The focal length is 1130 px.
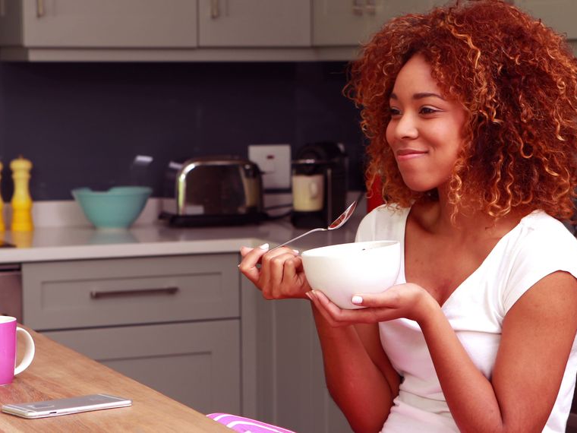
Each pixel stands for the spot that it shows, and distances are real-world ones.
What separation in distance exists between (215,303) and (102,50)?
82 cm

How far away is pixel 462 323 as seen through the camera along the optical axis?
154cm

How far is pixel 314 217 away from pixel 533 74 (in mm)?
1907

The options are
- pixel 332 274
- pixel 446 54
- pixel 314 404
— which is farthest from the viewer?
pixel 314 404

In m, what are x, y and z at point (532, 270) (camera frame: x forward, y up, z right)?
(1.48, -0.07, 0.32)

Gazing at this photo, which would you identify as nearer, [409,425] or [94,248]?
[409,425]

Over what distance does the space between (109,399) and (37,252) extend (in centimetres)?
173

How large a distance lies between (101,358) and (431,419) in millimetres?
1713

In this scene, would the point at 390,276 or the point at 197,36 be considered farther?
the point at 197,36

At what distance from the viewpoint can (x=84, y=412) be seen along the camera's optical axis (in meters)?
1.32

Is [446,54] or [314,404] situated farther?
[314,404]

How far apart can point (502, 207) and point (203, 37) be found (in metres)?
1.99

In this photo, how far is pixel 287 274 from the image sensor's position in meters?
1.44

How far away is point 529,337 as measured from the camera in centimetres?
145

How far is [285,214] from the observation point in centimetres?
374

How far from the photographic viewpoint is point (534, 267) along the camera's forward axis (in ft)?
4.87

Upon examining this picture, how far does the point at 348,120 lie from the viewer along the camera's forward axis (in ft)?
12.9

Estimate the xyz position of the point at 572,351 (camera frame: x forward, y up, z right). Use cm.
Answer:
(158, -19, 40)

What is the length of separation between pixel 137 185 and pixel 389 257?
2.52m

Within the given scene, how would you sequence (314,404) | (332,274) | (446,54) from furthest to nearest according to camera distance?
(314,404)
(446,54)
(332,274)

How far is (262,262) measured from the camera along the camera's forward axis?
1.48 metres

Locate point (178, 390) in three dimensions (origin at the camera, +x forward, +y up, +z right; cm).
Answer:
(322, -49, -31)

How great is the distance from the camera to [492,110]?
153cm
